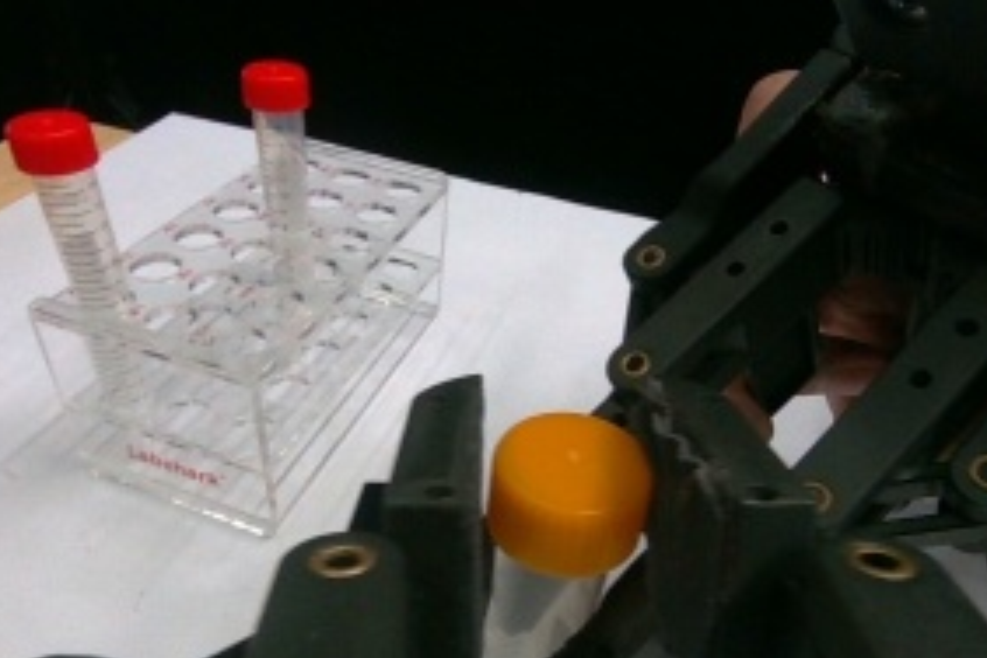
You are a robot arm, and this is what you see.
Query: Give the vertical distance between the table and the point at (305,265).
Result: ~69 millimeters
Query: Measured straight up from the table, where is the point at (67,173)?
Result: ~117 millimeters
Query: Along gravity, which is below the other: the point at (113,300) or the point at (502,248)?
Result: the point at (502,248)
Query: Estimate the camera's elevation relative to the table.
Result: ~216 millimeters
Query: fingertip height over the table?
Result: ~136 millimeters
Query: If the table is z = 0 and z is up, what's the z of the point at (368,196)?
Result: ~71 millimeters
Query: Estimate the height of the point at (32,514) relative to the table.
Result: ~0 millimeters
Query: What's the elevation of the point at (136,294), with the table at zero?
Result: ~70 millimeters
